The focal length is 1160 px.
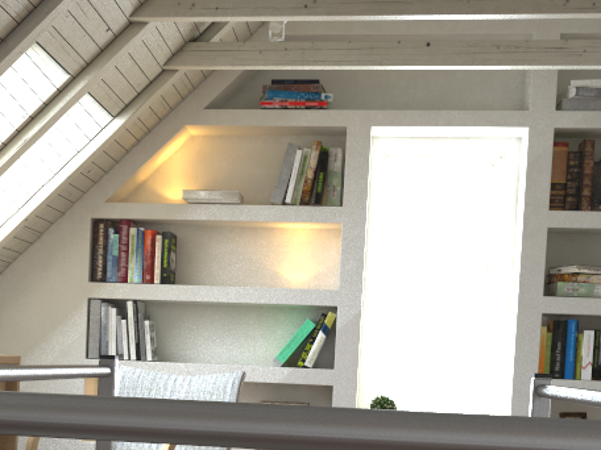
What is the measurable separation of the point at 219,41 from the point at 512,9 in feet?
4.36

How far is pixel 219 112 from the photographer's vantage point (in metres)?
4.86

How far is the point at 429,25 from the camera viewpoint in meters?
4.85

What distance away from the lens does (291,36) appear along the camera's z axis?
4.90 metres

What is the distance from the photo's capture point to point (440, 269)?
5.10 meters

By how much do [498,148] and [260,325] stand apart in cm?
120

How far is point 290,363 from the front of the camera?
493 centimetres

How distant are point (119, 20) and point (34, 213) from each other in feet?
3.32

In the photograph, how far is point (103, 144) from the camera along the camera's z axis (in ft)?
14.4

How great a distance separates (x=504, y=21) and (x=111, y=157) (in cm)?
161

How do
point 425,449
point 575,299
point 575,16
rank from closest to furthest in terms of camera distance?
point 425,449
point 575,16
point 575,299

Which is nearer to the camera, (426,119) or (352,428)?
(352,428)

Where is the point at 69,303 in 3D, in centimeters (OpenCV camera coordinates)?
(-96, 32, 481)

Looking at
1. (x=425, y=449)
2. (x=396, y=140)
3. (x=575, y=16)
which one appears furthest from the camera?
(x=396, y=140)

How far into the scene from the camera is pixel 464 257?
5.10 m

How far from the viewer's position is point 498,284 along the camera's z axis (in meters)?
4.93

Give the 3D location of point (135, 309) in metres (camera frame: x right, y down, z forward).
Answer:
(-0.68, 0.35, 4.80)

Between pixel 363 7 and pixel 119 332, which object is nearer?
pixel 363 7

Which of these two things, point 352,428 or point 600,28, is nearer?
point 352,428

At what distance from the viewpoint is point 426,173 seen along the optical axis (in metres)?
5.15

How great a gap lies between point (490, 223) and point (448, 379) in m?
0.68

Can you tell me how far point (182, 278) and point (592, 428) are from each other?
4481 millimetres

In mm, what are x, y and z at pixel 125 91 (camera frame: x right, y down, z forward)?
(-629, -474, 4264)
